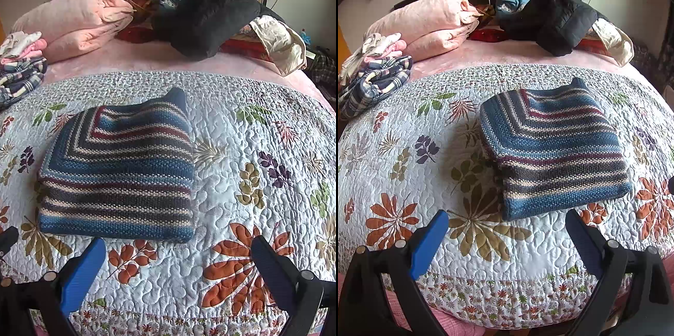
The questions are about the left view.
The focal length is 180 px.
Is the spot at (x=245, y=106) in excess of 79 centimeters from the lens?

no

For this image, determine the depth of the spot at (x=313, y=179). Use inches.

11.8 inches

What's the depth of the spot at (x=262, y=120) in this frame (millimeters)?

389 millimeters

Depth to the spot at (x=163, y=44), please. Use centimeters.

63.6 centimeters

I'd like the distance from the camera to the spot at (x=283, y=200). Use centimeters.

28.1 centimeters

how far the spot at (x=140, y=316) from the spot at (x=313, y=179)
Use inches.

16.5 inches

